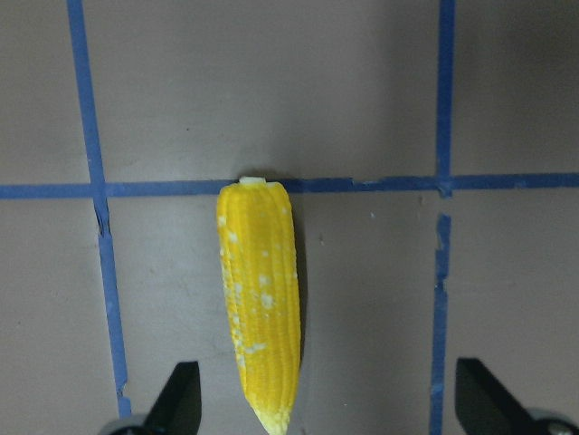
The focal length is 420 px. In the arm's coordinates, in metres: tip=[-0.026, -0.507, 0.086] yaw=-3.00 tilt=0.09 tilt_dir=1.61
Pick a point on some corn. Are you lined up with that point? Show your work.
Corn: at (254, 207)
Where the gripper would land: (312, 270)
Gap right in the picture ≈ -0.036 m
Gap up in the picture ≈ 0.047 m
Picture right, in the arm's axes = (cos(yaw), sin(yaw)) = (cos(-3.00), sin(-3.00)) = (-0.990, -0.141)
Picture up, in the arm's axes = (-sin(yaw), cos(yaw)) = (0.141, -0.990)
Move = gap right * picture right + gap up * picture up = -0.036 * (-0.990, -0.141) + 0.047 * (0.141, -0.990) = (0.042, -0.041) m
New position = tip + move = (-0.026, -0.507) + (0.042, -0.041) = (0.016, -0.548) m
Distance to move = sqrt(0.042^2 + (-0.041)^2) = 0.059 m
Lined up (within 0.02 m)? 0.059 >= 0.02, so no
